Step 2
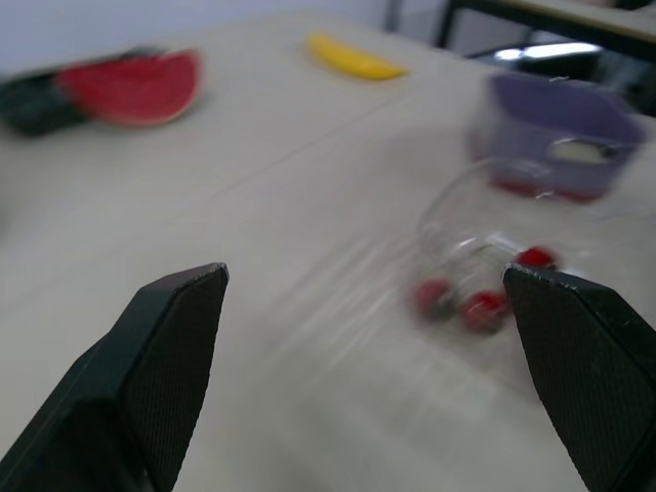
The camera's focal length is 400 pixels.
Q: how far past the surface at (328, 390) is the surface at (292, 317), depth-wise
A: 0.040 meters.
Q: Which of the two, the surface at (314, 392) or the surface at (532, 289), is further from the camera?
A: The surface at (314, 392) is further away.
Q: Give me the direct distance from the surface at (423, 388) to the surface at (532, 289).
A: Around 0.189 meters.
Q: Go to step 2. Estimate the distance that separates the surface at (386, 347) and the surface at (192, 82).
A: About 0.369 meters apart.
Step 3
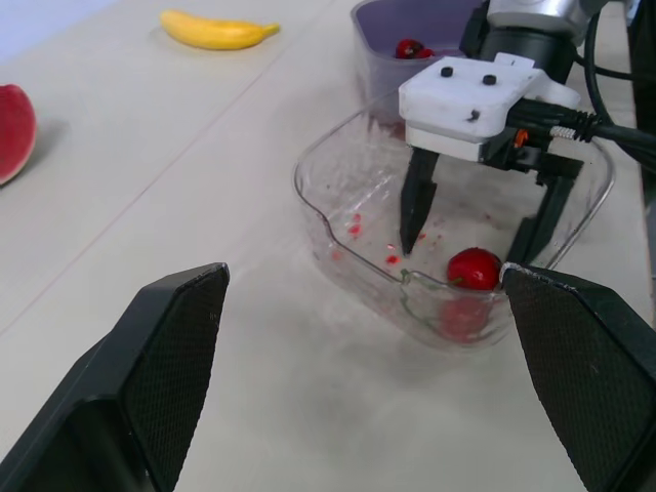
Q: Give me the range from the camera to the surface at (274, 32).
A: 0.545 meters from the camera.
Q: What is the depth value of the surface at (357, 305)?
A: It's about 0.261 meters away.
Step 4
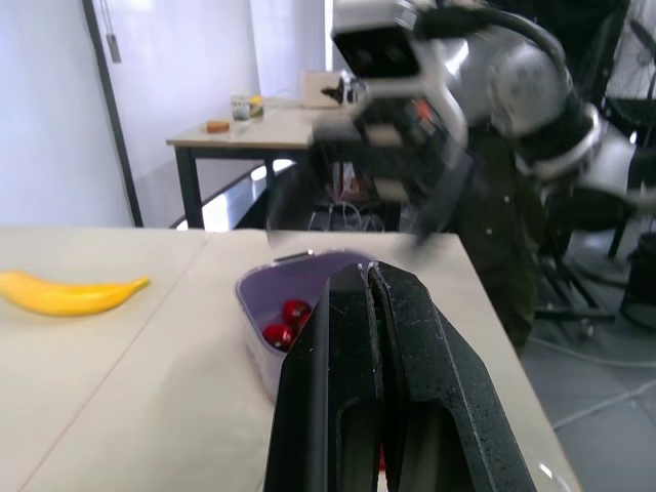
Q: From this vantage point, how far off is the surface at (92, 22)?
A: It's about 1.002 meters away.
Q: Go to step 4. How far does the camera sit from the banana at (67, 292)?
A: 0.459 meters or so.
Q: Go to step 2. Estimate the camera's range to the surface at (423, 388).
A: Estimated at 0.258 meters.
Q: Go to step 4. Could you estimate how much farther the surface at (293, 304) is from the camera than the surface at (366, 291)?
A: by 0.334 meters
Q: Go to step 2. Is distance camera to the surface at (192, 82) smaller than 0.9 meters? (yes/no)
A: yes
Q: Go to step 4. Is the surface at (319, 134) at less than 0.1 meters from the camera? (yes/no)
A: no
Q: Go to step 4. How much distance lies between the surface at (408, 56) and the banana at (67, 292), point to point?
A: It's about 0.451 meters.
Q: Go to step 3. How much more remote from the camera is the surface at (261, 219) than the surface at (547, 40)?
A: by 0.120 meters
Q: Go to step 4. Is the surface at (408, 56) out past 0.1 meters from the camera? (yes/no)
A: yes
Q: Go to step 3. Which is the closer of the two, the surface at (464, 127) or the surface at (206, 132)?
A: the surface at (464, 127)
